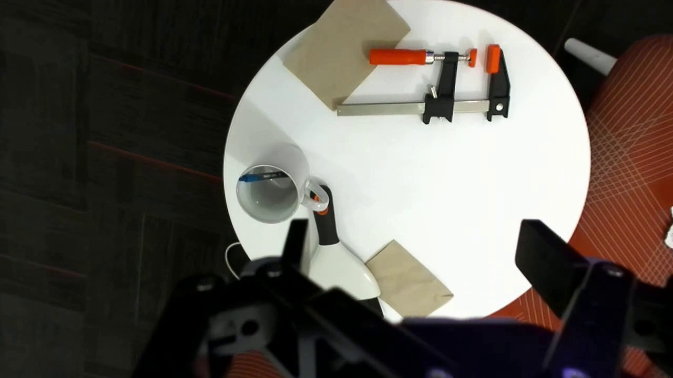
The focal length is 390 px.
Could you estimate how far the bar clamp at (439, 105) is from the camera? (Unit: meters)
0.567 m

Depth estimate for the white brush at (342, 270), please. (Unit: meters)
0.681 m

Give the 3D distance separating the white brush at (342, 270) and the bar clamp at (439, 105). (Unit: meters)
0.323 m

